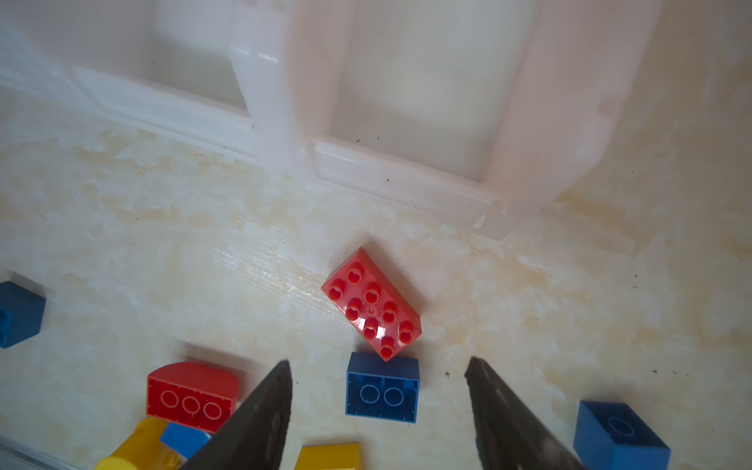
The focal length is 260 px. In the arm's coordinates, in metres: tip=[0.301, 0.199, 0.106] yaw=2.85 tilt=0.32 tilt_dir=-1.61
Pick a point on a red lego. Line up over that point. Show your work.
Red lego: at (358, 288)
Where the gripper would land: (385, 292)
Offset right in the image: about -0.016 m
Offset up in the image: about 0.002 m
Image right, in the arm's axes = (cos(yaw), sin(yaw)) = (cos(2.85), sin(2.85)) = (-0.958, 0.287)
Image up, in the arm's axes = (-sin(yaw), cos(yaw)) = (-0.287, -0.958)
Move = offset right * image right + offset up * image up = -0.016 * (-0.958, 0.287) + 0.002 * (-0.287, -0.958) = (0.015, -0.007) m
Target = tip + move = (0.301, 0.199) + (0.015, -0.007) = (0.316, 0.192) m
Length of the move = sqrt(0.015^2 + (-0.007)^2) = 0.017 m
Lined up before the move (within 0.02 m)? 0.017 < 0.02, so yes
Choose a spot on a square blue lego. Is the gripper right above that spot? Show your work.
Square blue lego: at (382, 384)
Where the gripper would land: (385, 292)
Offset right in the image: about -0.002 m
Offset up in the image: about -0.061 m
Image right, in the arm's axes = (cos(yaw), sin(yaw)) = (cos(2.85), sin(2.85)) = (-0.958, 0.287)
Image up, in the arm's axes = (-sin(yaw), cos(yaw)) = (-0.287, -0.958)
Move = offset right * image right + offset up * image up = -0.002 * (-0.958, 0.287) + (-0.061) * (-0.287, -0.958) = (0.019, 0.058) m
Target = tip + move = (0.301, 0.199) + (0.019, 0.058) = (0.320, 0.257) m
Length of the move = sqrt(0.019^2 + 0.058^2) = 0.061 m
Lined up (within 0.02 m)? 0.061 >= 0.02, so no
